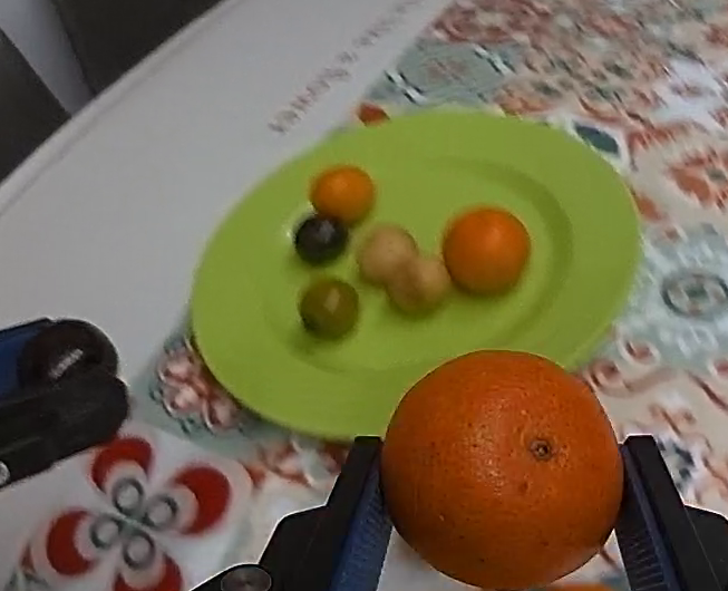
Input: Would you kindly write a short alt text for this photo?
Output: A gripper holds an orange near a green plate of small round fruits on a patterned surface.
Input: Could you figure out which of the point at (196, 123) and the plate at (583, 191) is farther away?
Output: point at (196, 123)
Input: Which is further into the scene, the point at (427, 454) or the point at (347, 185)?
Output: point at (347, 185)
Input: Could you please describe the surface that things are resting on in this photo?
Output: Things are resting on a surface with a colorful floral and tile-like pattern, beside a plain whitish area.
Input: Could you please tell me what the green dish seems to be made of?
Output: Probably plastic
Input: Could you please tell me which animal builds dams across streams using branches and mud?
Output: The beaver
